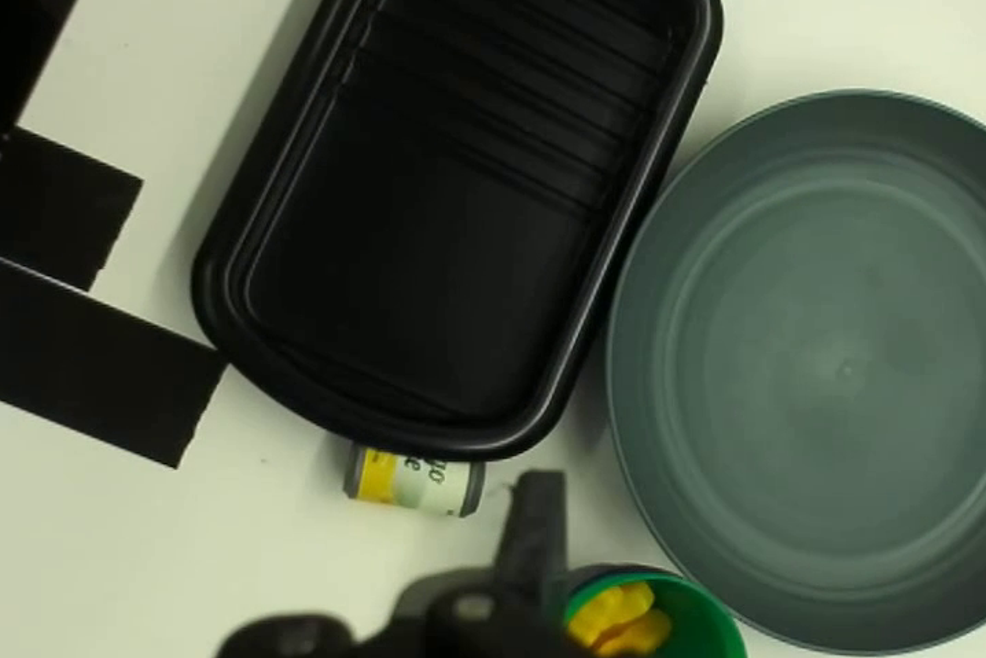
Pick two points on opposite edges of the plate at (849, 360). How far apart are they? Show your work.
True size: about 25.6 cm
Edges: (861, 89), (861, 655)
Apparent size = 655 - 89 = 566 px
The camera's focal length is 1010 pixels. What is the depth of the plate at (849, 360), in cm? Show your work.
Distance from the camera = focal length * true size / apparent size = 1010 * 25.6 / 566 = 45.7 cm
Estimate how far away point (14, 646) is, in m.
0.39
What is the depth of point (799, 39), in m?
0.48
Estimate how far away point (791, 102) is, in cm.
44.5
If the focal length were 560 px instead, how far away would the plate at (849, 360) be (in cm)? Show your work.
Distance from the camera = focal length * true size / apparent size = 560 * 25.6 / 566 = 25.3 cm
